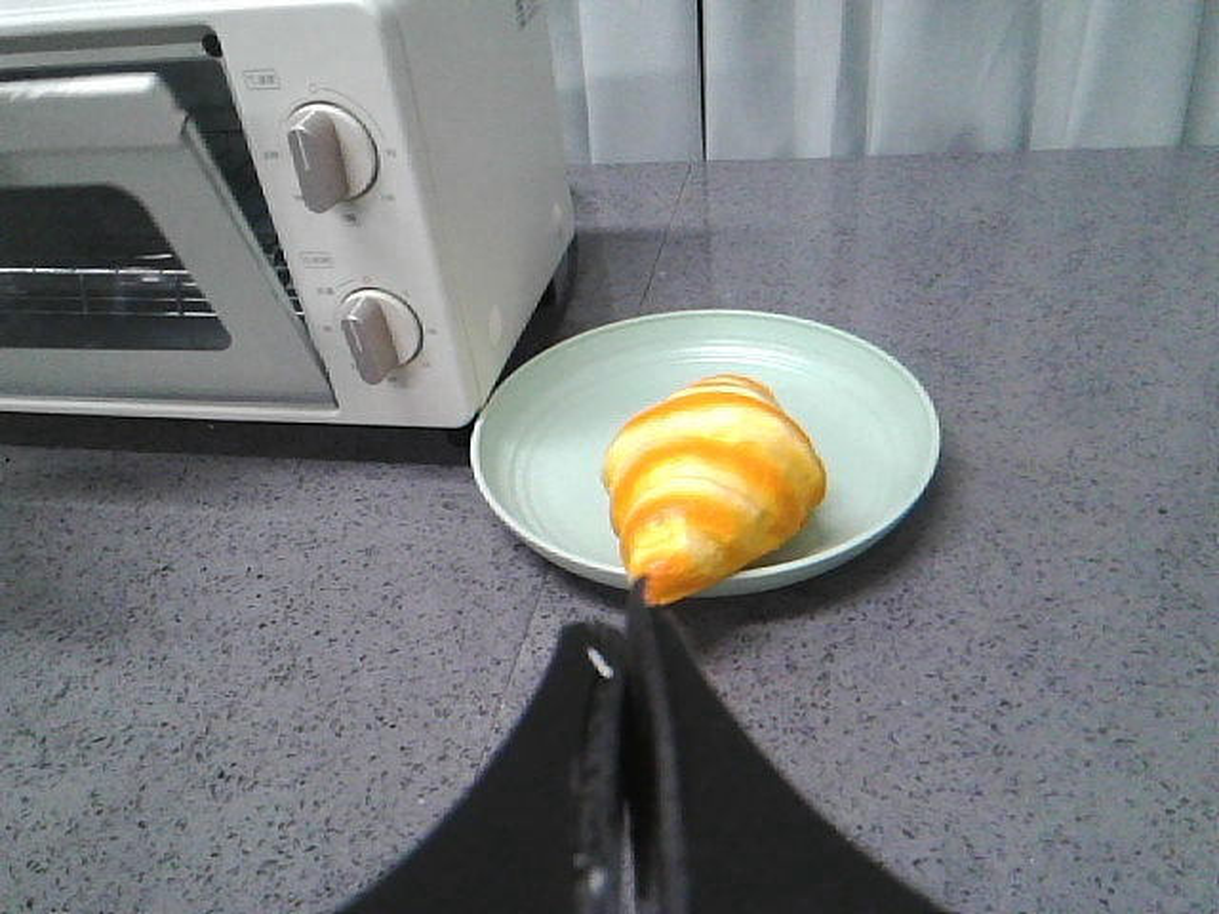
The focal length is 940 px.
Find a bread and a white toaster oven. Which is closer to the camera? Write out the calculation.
Bread: pixel (713, 475), depth: about 31.7 cm
White toaster oven: pixel (286, 210), depth: about 36.4 cm
Compare the depths: 31.7 < 36.4
Closer: bread
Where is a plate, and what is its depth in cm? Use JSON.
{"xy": [547, 427], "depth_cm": 43.6}
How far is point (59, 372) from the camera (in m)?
0.444
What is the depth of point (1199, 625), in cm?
32.0
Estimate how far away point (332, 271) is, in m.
0.376
